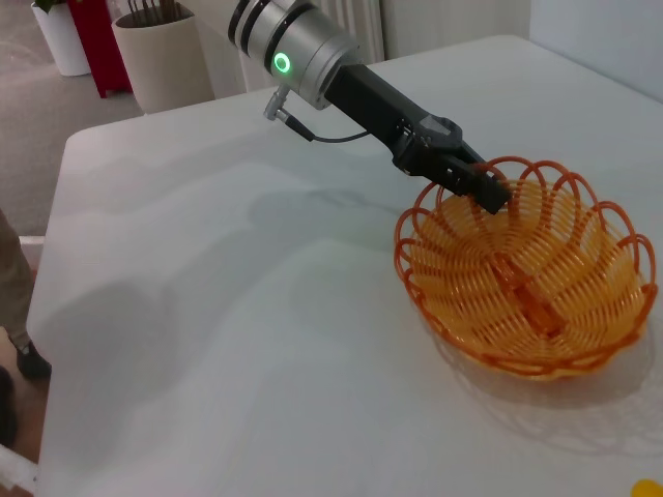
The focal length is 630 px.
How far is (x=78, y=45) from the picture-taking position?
2.708 metres

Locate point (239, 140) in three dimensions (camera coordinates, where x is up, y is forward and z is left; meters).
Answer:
(0.119, 0.683, 0.106)

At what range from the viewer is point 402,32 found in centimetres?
147.4

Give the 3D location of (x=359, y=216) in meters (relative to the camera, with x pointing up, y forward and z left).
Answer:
(0.027, 0.519, -0.019)

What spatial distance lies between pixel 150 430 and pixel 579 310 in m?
0.259

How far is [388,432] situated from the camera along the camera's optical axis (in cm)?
33.6

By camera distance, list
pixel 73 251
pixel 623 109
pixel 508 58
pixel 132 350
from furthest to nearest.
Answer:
pixel 508 58 → pixel 623 109 → pixel 73 251 → pixel 132 350

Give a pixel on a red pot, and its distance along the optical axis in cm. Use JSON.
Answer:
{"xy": [98, 26], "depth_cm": 244.6}

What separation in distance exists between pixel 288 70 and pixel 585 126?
316mm

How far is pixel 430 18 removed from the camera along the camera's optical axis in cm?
130.7

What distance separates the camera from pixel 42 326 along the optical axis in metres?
0.454

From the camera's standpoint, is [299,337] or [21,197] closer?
[299,337]

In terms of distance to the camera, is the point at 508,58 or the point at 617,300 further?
the point at 508,58

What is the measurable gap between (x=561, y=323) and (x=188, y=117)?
1.761 feet

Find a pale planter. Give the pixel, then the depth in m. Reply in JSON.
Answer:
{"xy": [166, 58], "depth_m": 1.977}

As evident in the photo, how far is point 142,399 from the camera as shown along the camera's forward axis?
38.1 centimetres

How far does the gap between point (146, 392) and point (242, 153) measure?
1.078ft

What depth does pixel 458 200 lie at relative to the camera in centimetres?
42.3

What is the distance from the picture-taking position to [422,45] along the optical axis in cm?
138.4
